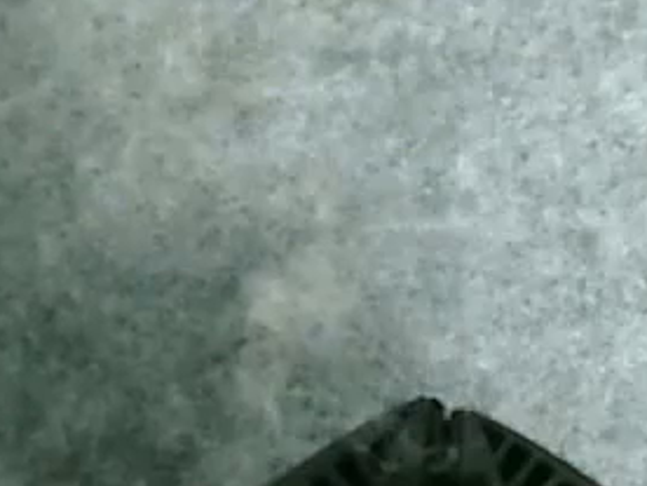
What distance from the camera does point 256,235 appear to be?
14.5 centimetres

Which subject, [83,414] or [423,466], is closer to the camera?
[423,466]

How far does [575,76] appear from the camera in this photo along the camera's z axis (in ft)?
0.468

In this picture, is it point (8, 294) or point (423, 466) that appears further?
point (8, 294)

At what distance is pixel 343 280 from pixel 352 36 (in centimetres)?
3.4

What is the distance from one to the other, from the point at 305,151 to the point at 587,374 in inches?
1.91

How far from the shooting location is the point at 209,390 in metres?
0.143

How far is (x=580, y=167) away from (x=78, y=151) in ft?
0.221

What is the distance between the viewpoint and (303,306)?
0.469 feet

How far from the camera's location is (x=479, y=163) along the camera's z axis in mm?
143

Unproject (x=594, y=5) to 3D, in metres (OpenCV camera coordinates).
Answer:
(0.037, -0.033, 0.144)

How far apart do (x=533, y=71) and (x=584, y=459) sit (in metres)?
0.053

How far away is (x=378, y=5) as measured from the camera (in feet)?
0.485

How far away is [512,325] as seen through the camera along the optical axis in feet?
0.456

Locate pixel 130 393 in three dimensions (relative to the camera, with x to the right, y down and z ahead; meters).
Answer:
(-0.024, 0.019, 0.144)

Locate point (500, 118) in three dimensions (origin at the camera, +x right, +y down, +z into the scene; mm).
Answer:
(24, -17, 143)

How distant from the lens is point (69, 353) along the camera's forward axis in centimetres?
14.6

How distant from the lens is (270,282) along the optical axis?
144 millimetres

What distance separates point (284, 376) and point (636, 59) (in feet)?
0.211

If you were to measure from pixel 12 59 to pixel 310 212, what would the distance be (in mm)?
45
